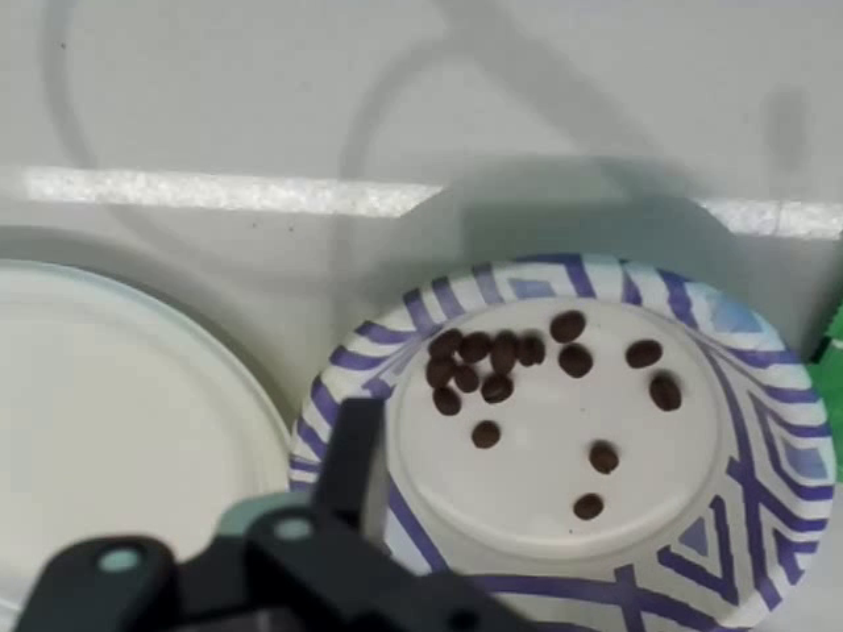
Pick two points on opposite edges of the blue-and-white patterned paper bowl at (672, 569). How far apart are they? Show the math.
True size ≈ 14.1 cm
Opposite edges: (356, 331), (816, 548)
Size in the image = √((816 − 356)² + (548 − 331)²) = 509 px
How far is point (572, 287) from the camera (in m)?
0.234
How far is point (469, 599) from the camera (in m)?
0.094
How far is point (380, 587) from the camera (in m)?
0.098
